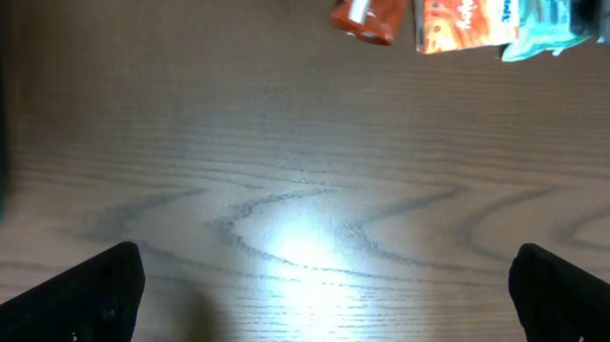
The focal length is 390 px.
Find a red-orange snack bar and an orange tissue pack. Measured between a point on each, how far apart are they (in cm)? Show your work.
Red-orange snack bar: pixel (368, 14), depth: about 28.4 cm
Orange tissue pack: pixel (466, 4), depth: about 27.8 cm
Offset across the image: about 7.1 cm
Depth offset = 28.4 - 27.8 = 0.6 cm
Distance = sqrt(offset across the image^2 + depth offset^2) = sqrt(7.1^2 + 0.6^2) = 7.1 cm
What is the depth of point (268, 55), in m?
0.303
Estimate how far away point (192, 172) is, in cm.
31.4
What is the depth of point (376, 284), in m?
0.341
